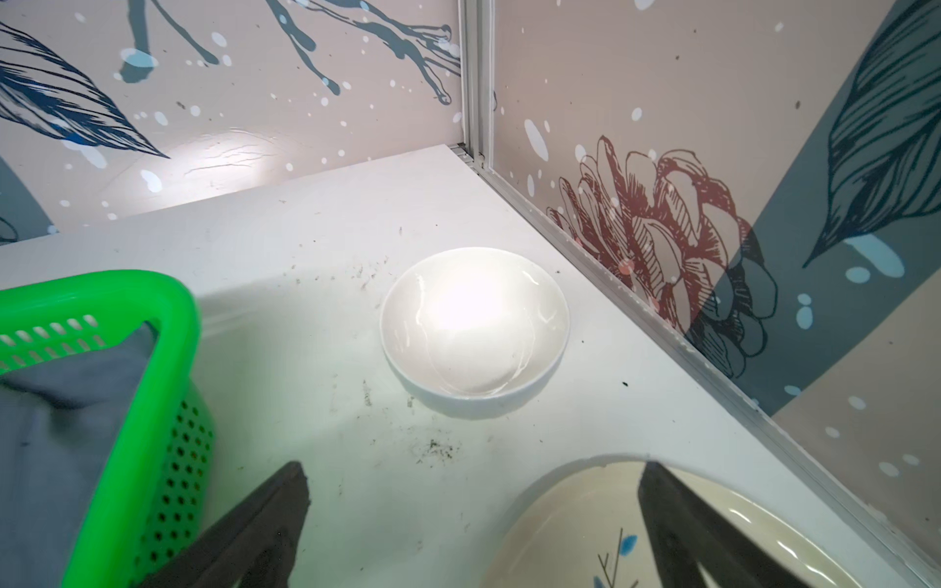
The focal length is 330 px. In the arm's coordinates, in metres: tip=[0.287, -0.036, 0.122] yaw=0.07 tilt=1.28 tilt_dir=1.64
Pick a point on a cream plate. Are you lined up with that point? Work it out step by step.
Cream plate: pixel (575, 514)
Where the gripper would land, going straight down: (472, 565)
Offset right in the image ≈ 0.058 m
Offset up in the image ≈ 0.021 m
Image right, in the arm's axes = (cos(yaw), sin(yaw)) = (cos(0.07), sin(0.07)) = (0.998, 0.070)
Image up, in the arm's axes = (-sin(yaw), cos(yaw)) = (-0.070, 0.998)
Move = offset right × image right + offset up × image up = 0.058 × (0.998, 0.070) + 0.021 × (-0.070, 0.998) = (0.056, 0.025) m
New position = tip + move = (0.287, -0.036) + (0.056, 0.025) = (0.343, -0.011) m
Distance to move = √(0.056² + 0.025²) = 0.061 m
Lined up (within 0.02 m)? 0.061 ≥ 0.02, so no
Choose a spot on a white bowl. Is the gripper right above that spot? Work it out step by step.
White bowl: pixel (473, 320)
Where the gripper would land, going straight down: (472, 565)
Offset right in the image ≈ 0.000 m
Offset up in the image ≈ 0.156 m
Image right, in the arm's axes = (cos(yaw), sin(yaw)) = (cos(0.07), sin(0.07)) = (0.998, 0.070)
Image up, in the arm's axes = (-sin(yaw), cos(yaw)) = (-0.070, 0.998)
Move = offset right × image right + offset up × image up = 0.000 × (0.998, 0.070) + 0.156 × (-0.070, 0.998) = (-0.011, 0.156) m
New position = tip + move = (0.287, -0.036) + (-0.011, 0.156) = (0.276, 0.120) m
Distance to move = √((-0.011)² + 0.156²) = 0.156 m
Lined up (within 0.02 m)? 0.156 ≥ 0.02, so no
